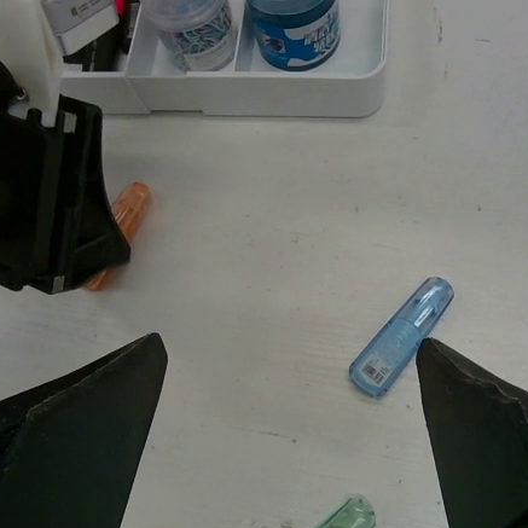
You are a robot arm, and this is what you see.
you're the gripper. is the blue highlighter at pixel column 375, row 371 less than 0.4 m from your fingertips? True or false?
True.
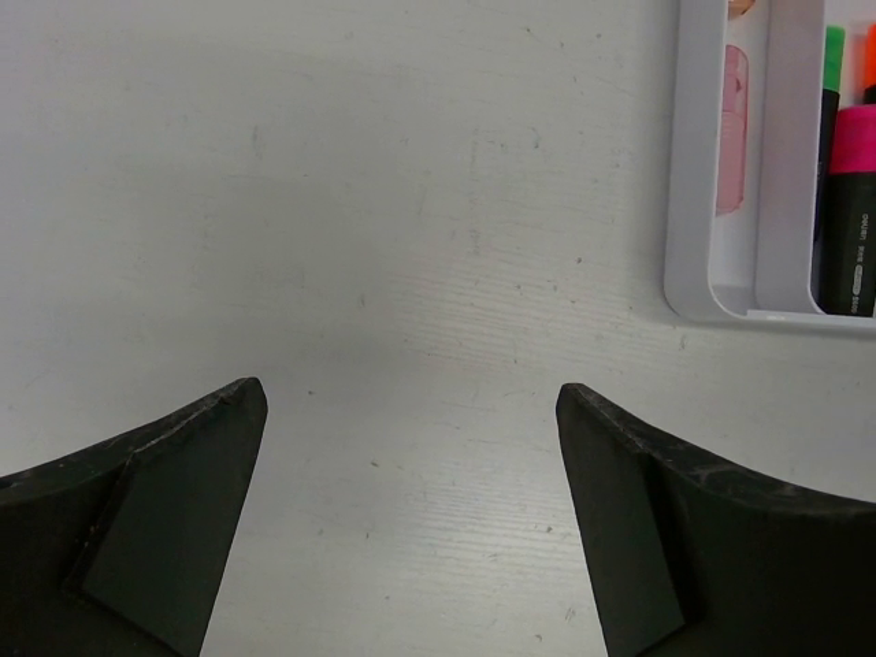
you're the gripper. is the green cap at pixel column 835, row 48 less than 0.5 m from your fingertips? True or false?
True.
